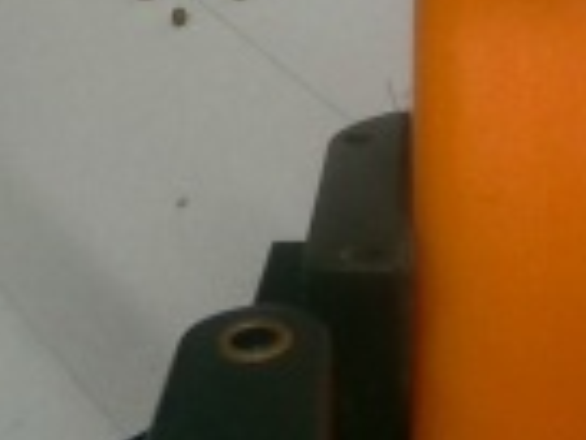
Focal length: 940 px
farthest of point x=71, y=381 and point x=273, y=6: point x=273, y=6
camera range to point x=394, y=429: 8.0 cm
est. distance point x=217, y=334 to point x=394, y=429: 1.8 cm
